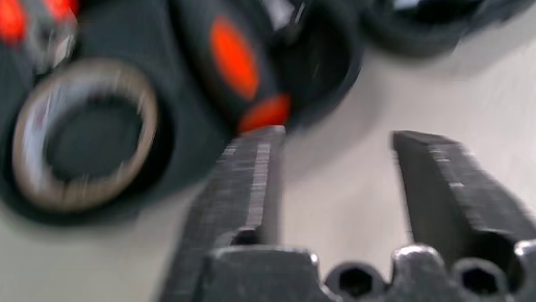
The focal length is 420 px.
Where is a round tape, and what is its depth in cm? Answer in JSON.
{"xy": [69, 90], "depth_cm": 17.0}
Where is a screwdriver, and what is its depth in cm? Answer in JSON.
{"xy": [34, 8], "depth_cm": 17.9}
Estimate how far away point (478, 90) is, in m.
0.17
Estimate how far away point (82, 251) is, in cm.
15.0
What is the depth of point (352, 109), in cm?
16.5
